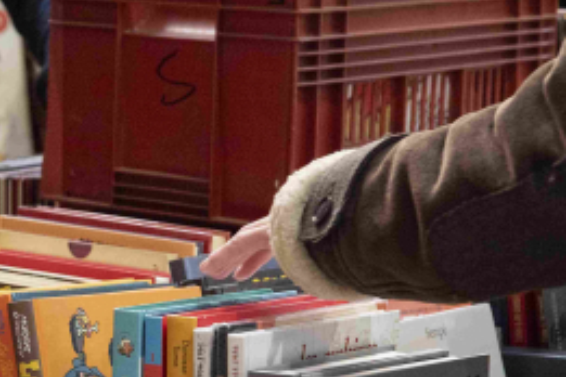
more remote of the book storage bin near (267,74) and the fur-trimmed cuff = book storage bin
